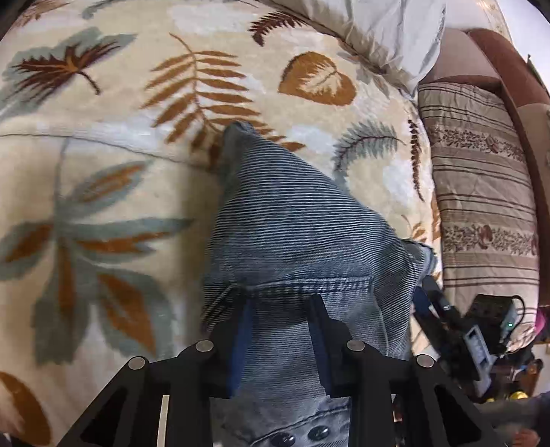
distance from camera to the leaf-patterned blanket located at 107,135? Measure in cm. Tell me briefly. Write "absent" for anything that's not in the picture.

About 13 cm.

